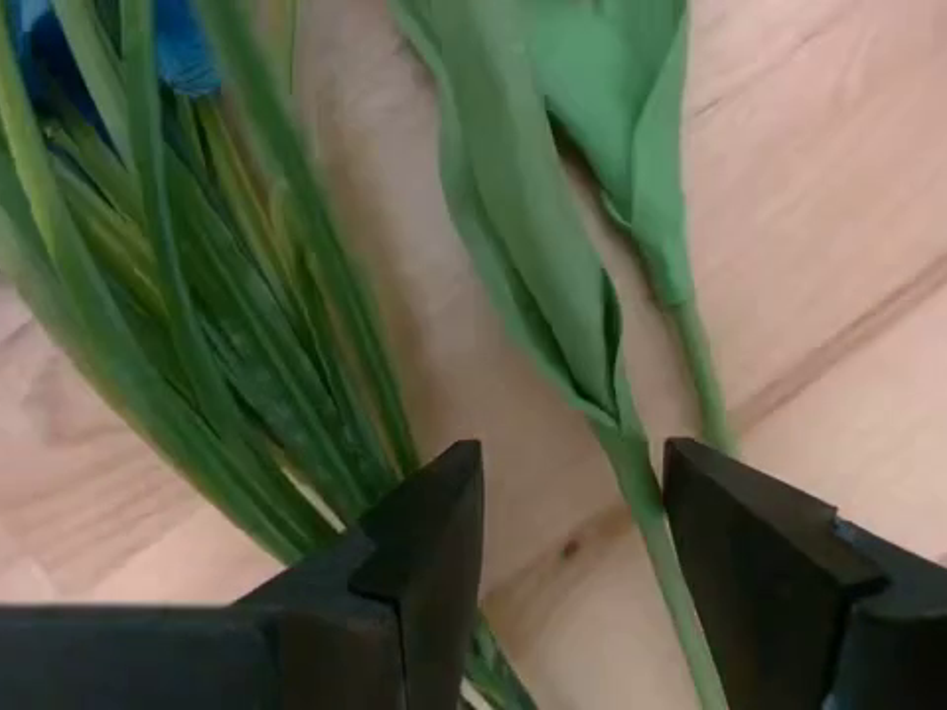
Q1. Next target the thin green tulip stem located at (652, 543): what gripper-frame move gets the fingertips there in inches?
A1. right: 0.6 inches; down: 0.7 inches; forward: 0.2 inches

